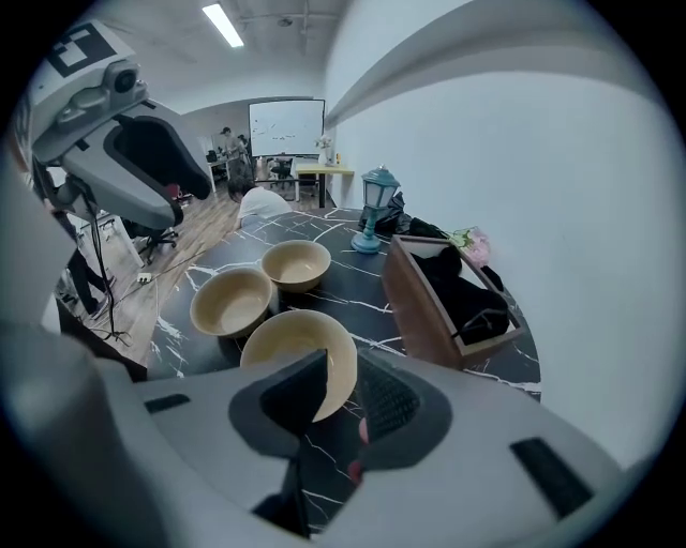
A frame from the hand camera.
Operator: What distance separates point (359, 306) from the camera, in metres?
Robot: 0.260 metres
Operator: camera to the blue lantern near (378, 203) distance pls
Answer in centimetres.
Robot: 30.5 centimetres
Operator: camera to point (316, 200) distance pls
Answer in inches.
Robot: 108.4 inches
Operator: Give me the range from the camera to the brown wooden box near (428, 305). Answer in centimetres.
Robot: 16.3 centimetres
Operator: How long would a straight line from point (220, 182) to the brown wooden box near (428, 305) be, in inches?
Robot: 206.7 inches
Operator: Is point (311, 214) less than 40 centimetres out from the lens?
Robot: no
